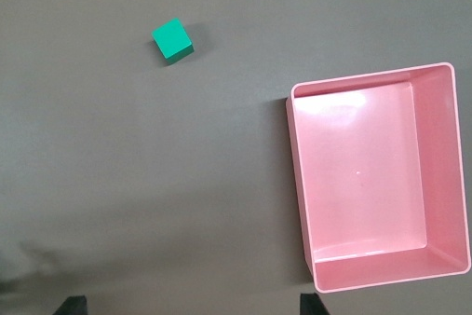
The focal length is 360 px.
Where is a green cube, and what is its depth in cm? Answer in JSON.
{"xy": [173, 41], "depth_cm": 57.1}
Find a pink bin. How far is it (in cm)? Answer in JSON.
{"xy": [376, 136], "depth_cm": 62.7}
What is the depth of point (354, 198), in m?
0.638
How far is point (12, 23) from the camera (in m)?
0.617
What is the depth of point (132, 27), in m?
0.615
